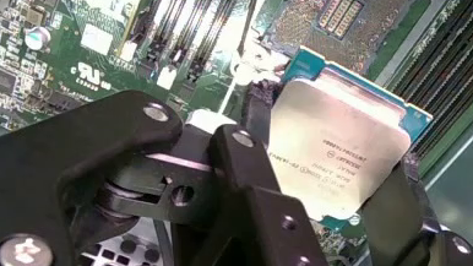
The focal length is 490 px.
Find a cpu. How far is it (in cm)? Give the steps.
Pixel: (341, 142)
Endpoints: (271, 108), (388, 174)
Size in pixels = sqrt((388 - 271)^2 + (174 - 108)^2) = 134 px
Real size: about 4.2 cm
Distance = focal length * real size / size in pixels = 490 * 4.2 / 134 = 15.4 cm
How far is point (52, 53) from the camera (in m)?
0.24
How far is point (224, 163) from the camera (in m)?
0.10
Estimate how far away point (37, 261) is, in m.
0.06
